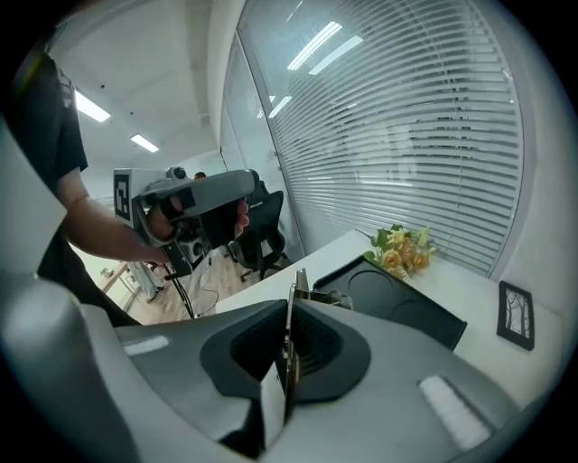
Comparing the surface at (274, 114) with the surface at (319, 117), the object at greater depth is the surface at (274, 114).
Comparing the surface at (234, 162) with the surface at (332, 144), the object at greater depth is the surface at (234, 162).
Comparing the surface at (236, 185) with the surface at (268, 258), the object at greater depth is the surface at (268, 258).
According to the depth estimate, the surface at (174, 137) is 3.19 meters from the camera.
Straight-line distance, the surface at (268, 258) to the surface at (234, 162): 2.24 meters.
